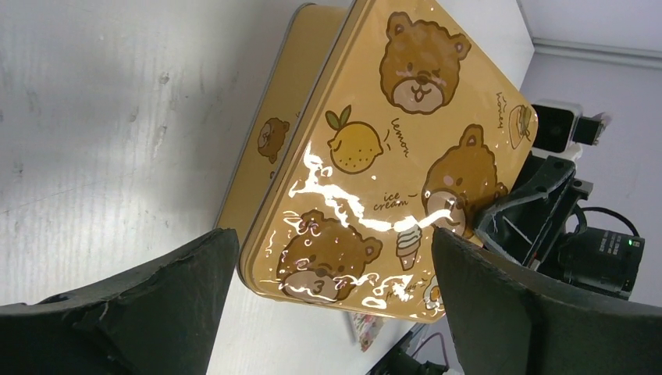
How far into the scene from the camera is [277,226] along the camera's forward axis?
17.6cm

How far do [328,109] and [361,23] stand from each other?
45 millimetres

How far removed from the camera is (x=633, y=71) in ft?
2.371

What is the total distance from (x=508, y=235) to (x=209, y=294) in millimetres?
243

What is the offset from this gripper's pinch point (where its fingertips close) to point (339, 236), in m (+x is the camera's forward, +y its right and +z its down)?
(0.047, 0.004, 0.008)

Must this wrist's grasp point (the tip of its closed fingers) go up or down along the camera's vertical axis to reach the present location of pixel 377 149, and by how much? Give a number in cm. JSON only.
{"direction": "up", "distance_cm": 4.1}

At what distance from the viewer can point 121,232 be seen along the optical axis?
17.6cm

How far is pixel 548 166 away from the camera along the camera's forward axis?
0.930 feet

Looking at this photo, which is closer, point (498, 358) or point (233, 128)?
point (498, 358)

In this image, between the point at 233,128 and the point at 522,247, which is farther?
the point at 522,247

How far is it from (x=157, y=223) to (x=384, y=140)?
0.136 m

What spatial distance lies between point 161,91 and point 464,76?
169 millimetres

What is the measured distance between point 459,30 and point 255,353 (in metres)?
0.312

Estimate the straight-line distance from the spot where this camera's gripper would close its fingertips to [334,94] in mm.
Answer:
70

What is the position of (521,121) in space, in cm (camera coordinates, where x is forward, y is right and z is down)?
(24.5, 13.6, -5.1)

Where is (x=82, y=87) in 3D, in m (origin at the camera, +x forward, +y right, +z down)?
(0.141, -0.107, -0.044)

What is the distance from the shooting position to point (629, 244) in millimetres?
304

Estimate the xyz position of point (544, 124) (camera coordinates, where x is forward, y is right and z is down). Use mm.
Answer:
(311, 194, -61)

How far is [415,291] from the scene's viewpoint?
243 mm

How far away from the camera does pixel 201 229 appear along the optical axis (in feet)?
0.709

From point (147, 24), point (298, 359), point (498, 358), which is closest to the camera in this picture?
point (498, 358)

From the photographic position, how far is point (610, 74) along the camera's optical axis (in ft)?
2.445

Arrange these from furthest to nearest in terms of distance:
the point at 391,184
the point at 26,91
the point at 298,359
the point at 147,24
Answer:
the point at 298,359, the point at 391,184, the point at 147,24, the point at 26,91

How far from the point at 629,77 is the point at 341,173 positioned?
869 mm

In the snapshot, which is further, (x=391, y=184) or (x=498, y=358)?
(x=391, y=184)

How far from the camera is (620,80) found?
2.417ft

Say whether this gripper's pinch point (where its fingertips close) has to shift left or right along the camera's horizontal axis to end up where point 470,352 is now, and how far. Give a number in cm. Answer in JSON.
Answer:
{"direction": "right", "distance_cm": 4.4}
